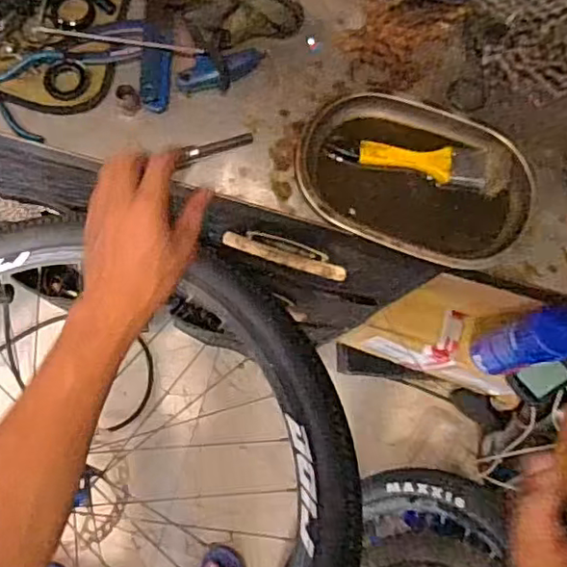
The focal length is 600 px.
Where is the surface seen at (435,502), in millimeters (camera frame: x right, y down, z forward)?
(233, 356, 1073)

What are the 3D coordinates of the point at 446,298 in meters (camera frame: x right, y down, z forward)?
(0.240, 0.021, 1.009)

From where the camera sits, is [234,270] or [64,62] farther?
[234,270]

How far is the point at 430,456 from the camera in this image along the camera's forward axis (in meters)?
1.364

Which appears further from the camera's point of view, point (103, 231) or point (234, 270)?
point (234, 270)

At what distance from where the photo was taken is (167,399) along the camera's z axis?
1.325 meters

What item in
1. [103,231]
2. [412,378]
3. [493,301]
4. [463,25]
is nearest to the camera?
[103,231]

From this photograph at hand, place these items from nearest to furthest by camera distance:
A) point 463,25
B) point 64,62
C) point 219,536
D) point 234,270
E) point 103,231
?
point 103,231, point 64,62, point 463,25, point 234,270, point 219,536

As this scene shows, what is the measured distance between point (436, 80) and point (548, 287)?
0.227 meters

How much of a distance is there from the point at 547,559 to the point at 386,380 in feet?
3.246

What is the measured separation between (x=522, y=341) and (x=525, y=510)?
0.453 metres

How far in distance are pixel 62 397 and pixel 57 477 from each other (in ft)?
0.167

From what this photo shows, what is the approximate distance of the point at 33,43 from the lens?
1.928ft

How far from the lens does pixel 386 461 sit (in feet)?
4.422

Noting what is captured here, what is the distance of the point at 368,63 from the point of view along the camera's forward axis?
0.638 metres

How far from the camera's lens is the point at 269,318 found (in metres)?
0.748

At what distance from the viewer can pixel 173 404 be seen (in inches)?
52.13

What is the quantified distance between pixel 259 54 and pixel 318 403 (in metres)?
0.398

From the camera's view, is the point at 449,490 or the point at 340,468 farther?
the point at 449,490

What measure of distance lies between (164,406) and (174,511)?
219 mm

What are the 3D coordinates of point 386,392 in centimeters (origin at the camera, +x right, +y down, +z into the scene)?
(20.7, 23.5, 139.8)

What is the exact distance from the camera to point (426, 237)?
2.049 ft

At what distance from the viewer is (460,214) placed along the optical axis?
0.616 metres
